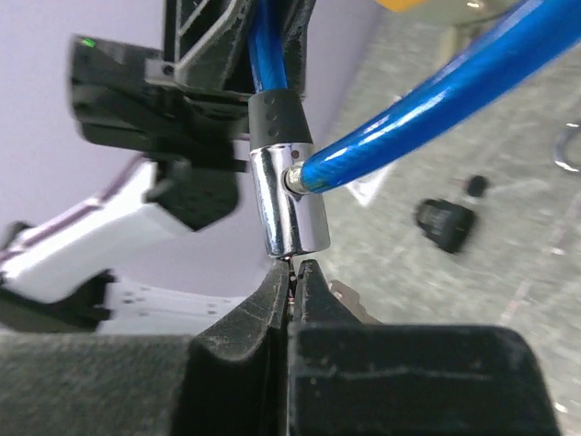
camera depth of the surface at x=138, y=16 - 64.1cm
distance camera to the surface at x=373, y=199 - 63.7cm
the surface at x=51, y=212 camera distance - 74.1cm
depth to the surface at x=249, y=32 - 15.5cm
measured depth of the surface at x=192, y=311 - 54.1cm
